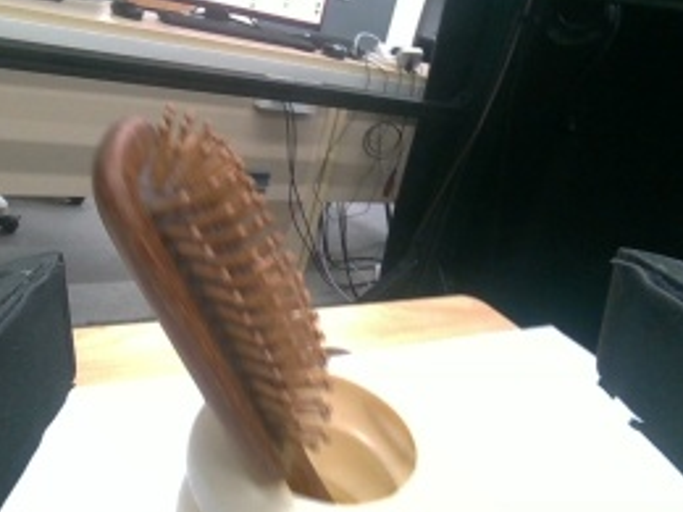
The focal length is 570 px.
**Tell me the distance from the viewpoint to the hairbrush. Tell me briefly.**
The camera is 152 millimetres from the hairbrush.

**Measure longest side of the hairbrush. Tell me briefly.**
117 millimetres or so.

